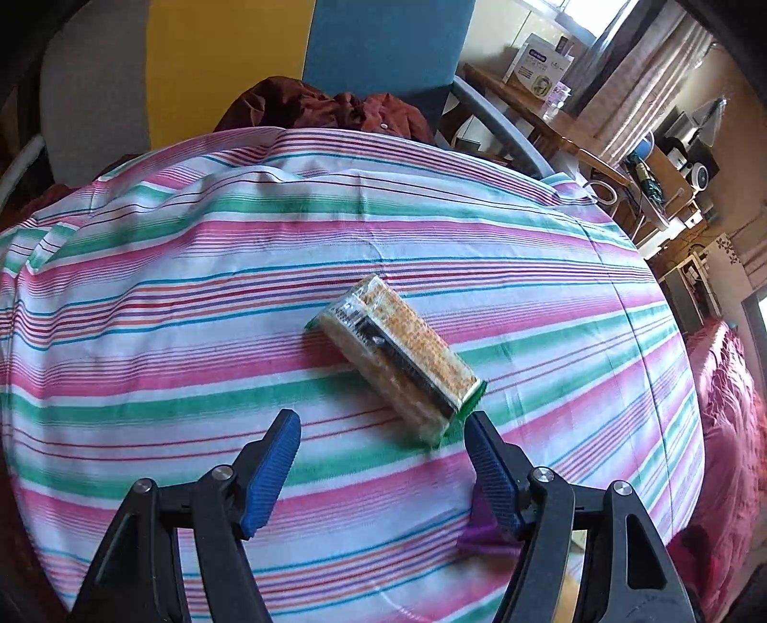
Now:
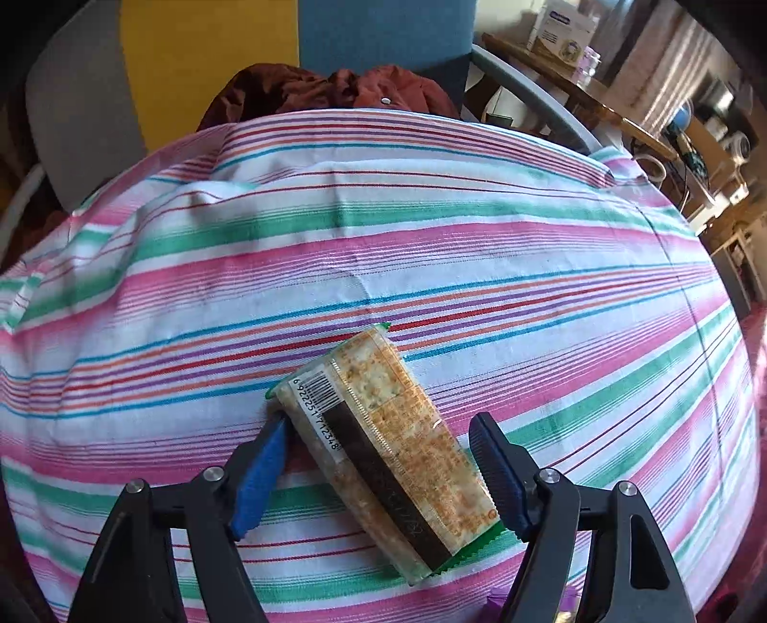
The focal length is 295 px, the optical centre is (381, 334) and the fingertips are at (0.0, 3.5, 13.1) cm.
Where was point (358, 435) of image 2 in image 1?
[381, 331]
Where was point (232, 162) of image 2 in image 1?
[282, 156]
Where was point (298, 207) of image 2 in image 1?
[337, 196]
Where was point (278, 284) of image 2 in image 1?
[320, 244]
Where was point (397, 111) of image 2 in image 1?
[398, 138]
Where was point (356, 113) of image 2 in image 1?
[372, 137]
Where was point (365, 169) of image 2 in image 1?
[379, 177]
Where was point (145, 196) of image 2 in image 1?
[199, 169]
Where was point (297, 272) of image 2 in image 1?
[333, 238]
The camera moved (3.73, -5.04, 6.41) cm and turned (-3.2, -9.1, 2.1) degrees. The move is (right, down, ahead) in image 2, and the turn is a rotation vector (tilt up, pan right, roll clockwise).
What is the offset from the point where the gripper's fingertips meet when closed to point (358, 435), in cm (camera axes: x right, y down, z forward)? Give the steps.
In image 1: (381, 331)
Lens distortion: small
Without the rotation = (381, 331) rotated by (3.2, 9.1, -2.1) degrees = (428, 313)
Disparity in y = 313 − 435 = -122 px
Pixels from centre = 313 − 334 = -21 px
Depth = (focal length × move down − pixels from centre × move ahead) / disparity = (295 × (-5.04) − (-21) × 6.41) / (-122) = (-1486.8 − (-134.61)) / (-122) = -1352.19 / (-122) = 11.1 cm
Right of the camera ≈ -0.9 cm
Down from the camera ≈ 4.0 cm
Offset = (right, down, depth) − fingertips = (-0.9, 4.0, 11.1) − (0.0, 3.5, 13.1) = (-0.9, 0.5, -2.0) cm
If I closed now, would that point be between the fingertips? yes
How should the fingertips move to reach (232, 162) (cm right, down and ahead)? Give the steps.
In image 1: (282, 156)
Lens distortion: too large to triangulate
Depth ≈ 14.2 cm
Right of the camera ≈ -9.2 cm
Down from the camera ≈ -10.7 cm
Offset = (right, down, depth) − fingertips = (-9.2, -10.7, 14.2) − (0.0, 3.5, 13.1) = (-9.2, -14.2, 1.1) cm
If I closed now, would that point be between the fingertips? no
